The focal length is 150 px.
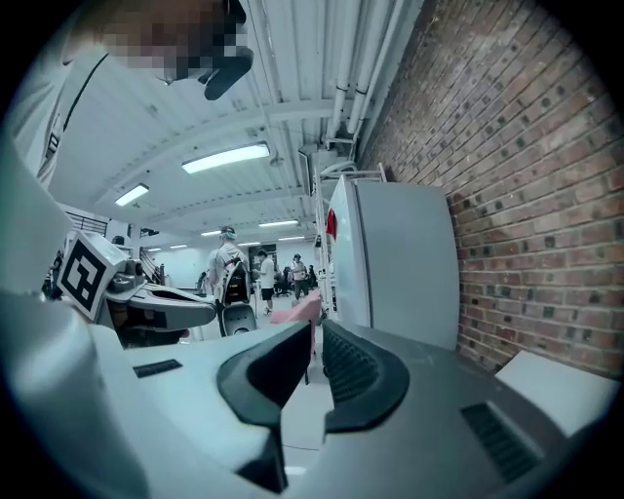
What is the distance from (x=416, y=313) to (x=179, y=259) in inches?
240.70

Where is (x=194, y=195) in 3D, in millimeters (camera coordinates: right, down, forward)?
(-2706, -1243, 2651)

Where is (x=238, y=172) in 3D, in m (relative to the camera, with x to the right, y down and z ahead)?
(-1.379, -1.399, 2.296)

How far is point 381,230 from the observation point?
0.542m

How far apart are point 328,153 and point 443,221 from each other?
166.1 centimetres

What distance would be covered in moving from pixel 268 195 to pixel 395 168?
2.674m

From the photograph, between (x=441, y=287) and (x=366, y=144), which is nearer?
(x=441, y=287)

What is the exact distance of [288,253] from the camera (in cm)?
413.0

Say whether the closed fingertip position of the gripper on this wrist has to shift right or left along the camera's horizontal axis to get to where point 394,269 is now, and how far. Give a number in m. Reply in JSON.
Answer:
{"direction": "right", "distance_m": 0.313}

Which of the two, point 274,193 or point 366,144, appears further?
point 274,193

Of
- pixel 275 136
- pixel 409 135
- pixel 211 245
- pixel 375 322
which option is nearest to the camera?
pixel 375 322

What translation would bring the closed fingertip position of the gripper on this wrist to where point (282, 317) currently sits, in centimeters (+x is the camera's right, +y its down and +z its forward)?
(-34.8, 66.5, 138.4)

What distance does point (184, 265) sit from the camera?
13.116 feet

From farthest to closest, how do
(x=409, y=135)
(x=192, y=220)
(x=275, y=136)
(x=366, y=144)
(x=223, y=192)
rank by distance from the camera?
1. (x=192, y=220)
2. (x=223, y=192)
3. (x=275, y=136)
4. (x=366, y=144)
5. (x=409, y=135)

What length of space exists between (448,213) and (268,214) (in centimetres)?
379.4

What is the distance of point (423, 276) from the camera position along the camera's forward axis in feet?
1.738

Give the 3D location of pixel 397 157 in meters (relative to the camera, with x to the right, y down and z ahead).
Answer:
(0.672, -0.765, 0.998)

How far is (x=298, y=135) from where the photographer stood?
171.8 centimetres

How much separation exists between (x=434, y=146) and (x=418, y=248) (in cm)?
65.3

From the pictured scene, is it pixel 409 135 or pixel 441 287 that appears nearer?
pixel 441 287

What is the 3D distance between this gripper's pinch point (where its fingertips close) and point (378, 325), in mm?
525

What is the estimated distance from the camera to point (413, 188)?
569mm

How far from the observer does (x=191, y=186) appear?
2325 mm

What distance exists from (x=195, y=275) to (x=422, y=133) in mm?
5934

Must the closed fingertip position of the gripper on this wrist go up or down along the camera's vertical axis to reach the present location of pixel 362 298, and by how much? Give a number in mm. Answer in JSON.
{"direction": "down", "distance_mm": 122}

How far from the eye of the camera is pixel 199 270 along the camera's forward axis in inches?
159.50

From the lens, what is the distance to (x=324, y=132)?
1675 millimetres
